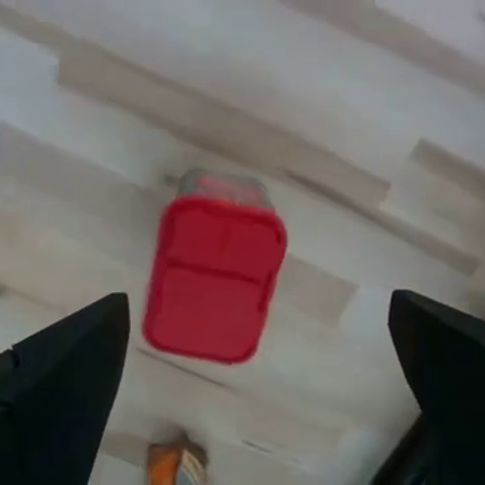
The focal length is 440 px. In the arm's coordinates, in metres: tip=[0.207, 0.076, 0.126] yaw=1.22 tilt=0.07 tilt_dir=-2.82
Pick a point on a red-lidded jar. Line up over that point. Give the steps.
Red-lidded jar: at (214, 278)
Where the gripper would land: (263, 245)
Gap right in the picture ≈ -0.018 m
Gap up in the picture ≈ -0.013 m
Picture right, in the arm's axes = (cos(yaw), sin(yaw)) = (cos(1.22), sin(1.22)) = (0.344, 0.939)
Picture up, in the arm's axes = (-sin(yaw), cos(yaw)) = (-0.939, 0.344)
Move = gap right × picture right + gap up × picture up = -0.018 × (0.344, 0.939) + (-0.013) × (-0.939, 0.344) = (0.006, -0.021) m
Goal = tip + move = (0.207, 0.076) + (0.006, -0.021) = (0.213, 0.055) m
Distance to move = √(0.006² + (-0.021)²) = 0.022 m
Lined up before the move (within 0.02 m)? 0.022 ≥ 0.02, so no
